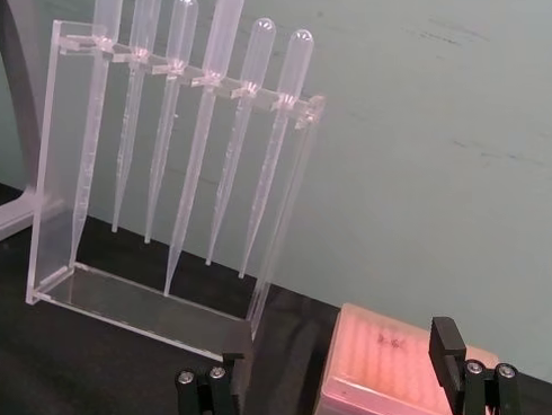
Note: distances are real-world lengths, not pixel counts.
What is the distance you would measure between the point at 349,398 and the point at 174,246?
0.501 ft

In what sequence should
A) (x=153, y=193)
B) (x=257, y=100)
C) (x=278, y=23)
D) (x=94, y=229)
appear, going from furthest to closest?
(x=278, y=23) → (x=94, y=229) → (x=153, y=193) → (x=257, y=100)

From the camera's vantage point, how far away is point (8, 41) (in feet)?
1.063

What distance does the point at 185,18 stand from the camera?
25.0cm

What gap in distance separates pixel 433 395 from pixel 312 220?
450mm

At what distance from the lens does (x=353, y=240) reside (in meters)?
0.697

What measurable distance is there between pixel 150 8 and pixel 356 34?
1.296 feet

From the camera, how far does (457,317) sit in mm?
699

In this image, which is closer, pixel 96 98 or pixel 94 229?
pixel 96 98

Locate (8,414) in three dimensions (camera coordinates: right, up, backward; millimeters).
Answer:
(-143, -111, -254)

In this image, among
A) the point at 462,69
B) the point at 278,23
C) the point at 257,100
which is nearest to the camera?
the point at 257,100

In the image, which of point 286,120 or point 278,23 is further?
point 278,23

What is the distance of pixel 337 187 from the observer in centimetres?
67.0

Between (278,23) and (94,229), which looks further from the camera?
(278,23)

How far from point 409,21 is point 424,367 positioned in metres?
0.447

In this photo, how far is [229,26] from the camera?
24.9 cm

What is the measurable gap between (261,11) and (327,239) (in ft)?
1.170

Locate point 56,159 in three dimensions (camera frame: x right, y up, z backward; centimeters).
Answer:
(-13.8, 3.1, -28.9)

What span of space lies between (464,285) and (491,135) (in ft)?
0.787

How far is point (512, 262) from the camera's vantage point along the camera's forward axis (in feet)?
2.096

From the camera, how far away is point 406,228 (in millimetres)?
663

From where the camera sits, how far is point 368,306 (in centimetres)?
73.5

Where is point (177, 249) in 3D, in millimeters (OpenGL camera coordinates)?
(-69, -29, -319)
